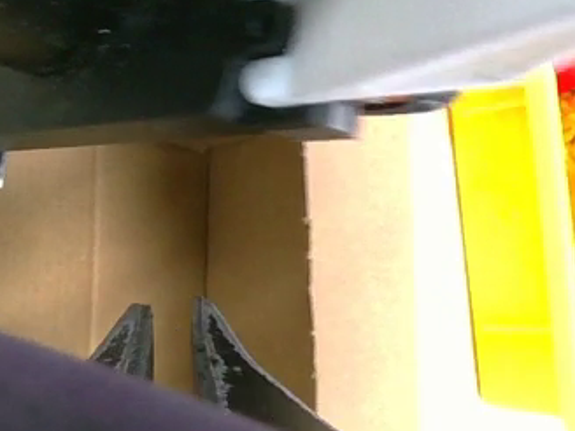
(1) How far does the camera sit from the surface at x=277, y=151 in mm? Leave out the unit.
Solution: 208
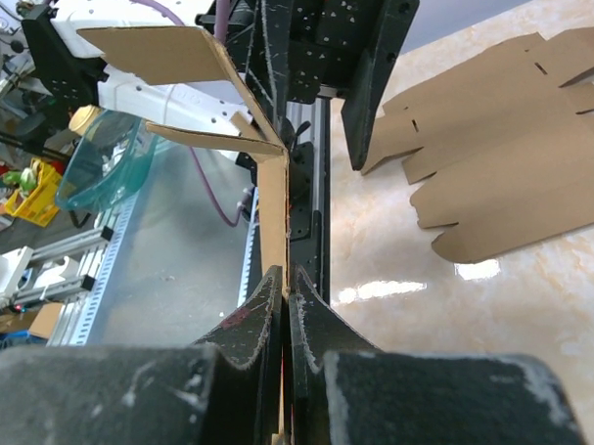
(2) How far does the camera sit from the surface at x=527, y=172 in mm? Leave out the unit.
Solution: 452
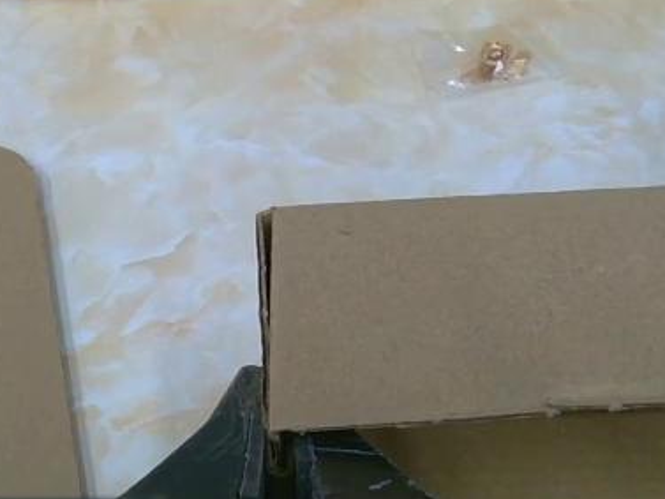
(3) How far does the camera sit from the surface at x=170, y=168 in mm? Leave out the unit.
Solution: 264
